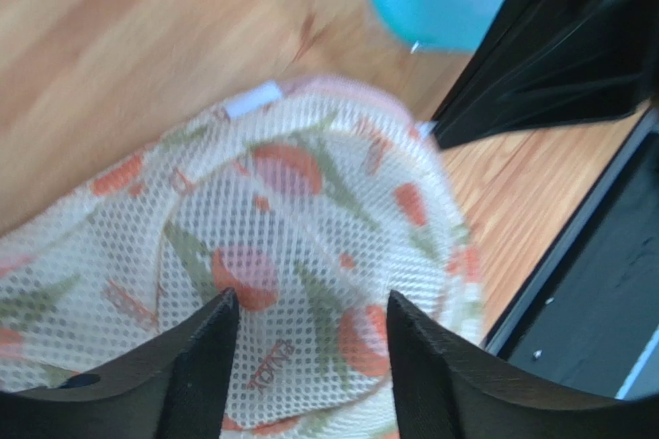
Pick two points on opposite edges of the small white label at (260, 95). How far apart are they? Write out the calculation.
Physical size ≈ 2.3 cm
Opposite edges: (226, 112), (279, 87)
Size in pixels = √((279 − 226)² + (112 − 87)²) = 59 px
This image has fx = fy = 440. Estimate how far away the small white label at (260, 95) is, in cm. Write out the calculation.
Distance from the camera = focal length × physical size / size in pixels = 440 × 2.3 / 59 = 17.2 cm
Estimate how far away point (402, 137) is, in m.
0.182
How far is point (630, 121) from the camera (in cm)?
30.7
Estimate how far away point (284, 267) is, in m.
0.155
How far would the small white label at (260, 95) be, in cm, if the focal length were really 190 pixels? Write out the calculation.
Distance from the camera = focal length × physical size / size in pixels = 190 × 2.3 / 59 = 7.4 cm
